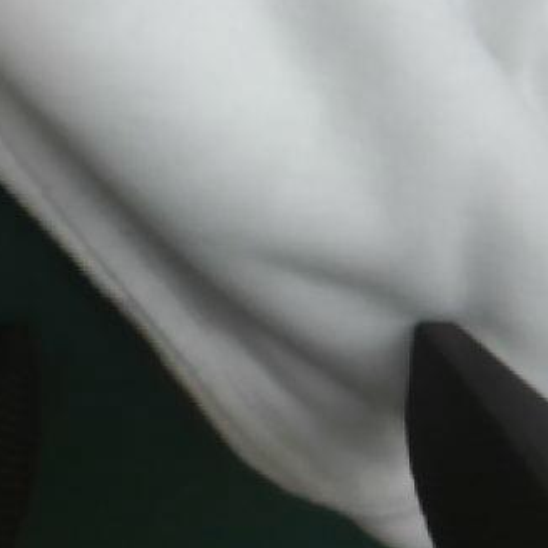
I'm trying to aim at the creased white T-shirt at x=334, y=76 — tell me the sideways and up/down shift. Answer in centimeters. Answer in JSON. Positive means right and down.

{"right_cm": 1.3, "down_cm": -4.5}

